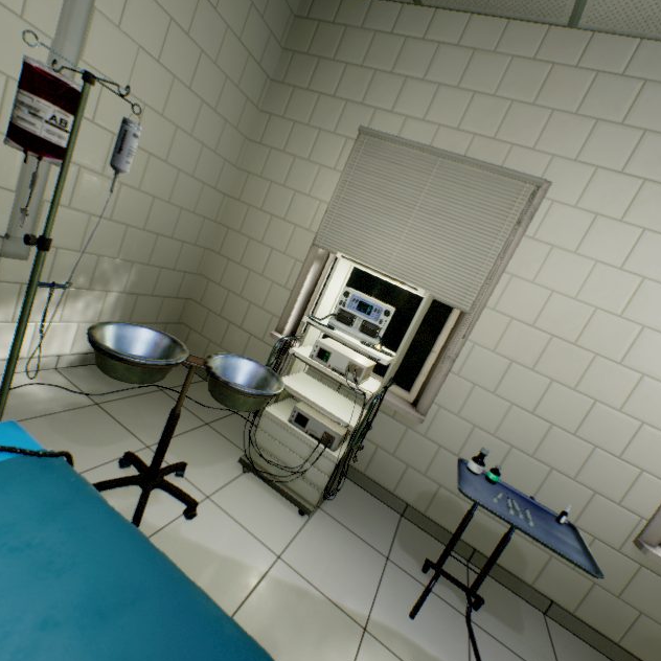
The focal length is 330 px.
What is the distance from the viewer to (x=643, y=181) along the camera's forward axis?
75.6 inches

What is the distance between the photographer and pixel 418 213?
234cm

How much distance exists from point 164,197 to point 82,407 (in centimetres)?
154

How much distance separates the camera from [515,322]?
7.12ft

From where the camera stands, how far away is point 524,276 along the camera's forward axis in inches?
84.5

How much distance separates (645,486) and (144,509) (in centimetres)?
270

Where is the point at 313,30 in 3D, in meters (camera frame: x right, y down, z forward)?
(-0.14, -2.37, 2.65)

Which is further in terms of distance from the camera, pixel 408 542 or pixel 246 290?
pixel 246 290

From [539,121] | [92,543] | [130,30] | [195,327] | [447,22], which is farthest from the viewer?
[195,327]

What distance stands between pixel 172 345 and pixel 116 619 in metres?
1.27

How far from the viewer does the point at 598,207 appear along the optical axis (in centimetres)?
200

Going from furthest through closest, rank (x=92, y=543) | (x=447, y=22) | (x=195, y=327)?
(x=195, y=327)
(x=447, y=22)
(x=92, y=543)

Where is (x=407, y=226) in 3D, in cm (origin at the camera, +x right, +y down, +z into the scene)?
(55, -74, 237)

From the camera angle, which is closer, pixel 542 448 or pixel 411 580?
pixel 411 580

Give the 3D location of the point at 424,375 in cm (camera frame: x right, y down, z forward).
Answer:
(70, 34, 249)

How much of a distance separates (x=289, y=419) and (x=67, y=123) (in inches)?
65.3

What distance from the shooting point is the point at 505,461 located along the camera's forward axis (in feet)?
7.23

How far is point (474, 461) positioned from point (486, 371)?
26.5 inches

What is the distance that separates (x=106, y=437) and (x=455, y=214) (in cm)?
258

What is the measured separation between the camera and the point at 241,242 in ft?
9.64

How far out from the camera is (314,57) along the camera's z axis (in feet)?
8.70

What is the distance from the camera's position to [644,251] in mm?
1923

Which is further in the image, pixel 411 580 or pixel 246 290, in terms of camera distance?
pixel 246 290
